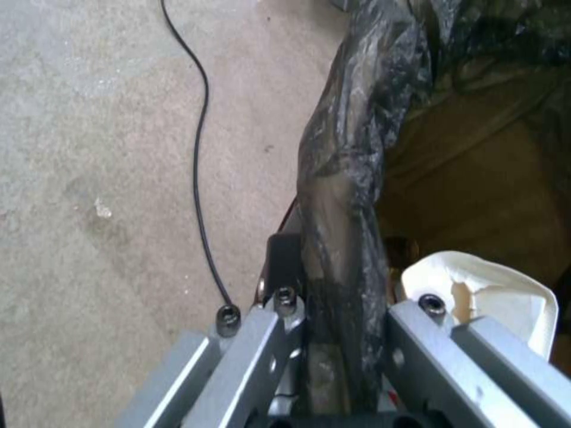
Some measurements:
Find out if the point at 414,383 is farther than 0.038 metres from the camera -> yes
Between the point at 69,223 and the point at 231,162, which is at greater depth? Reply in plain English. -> Probably the point at 231,162.
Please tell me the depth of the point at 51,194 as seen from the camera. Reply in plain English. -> It's 0.477 metres away.
